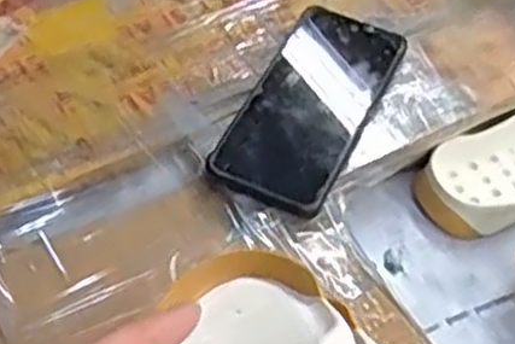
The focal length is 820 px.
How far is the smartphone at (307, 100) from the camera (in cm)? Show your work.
Edges: (359, 21), (255, 200)
Physical size across the view ≈ 13.8 cm
Apparent size = sqrt((359 - 255)^2 + (200 - 21)^2) = 207 px
Depth = focal length * physical size / apparent size = 820 * 13.8 / 207 = 54.7 cm
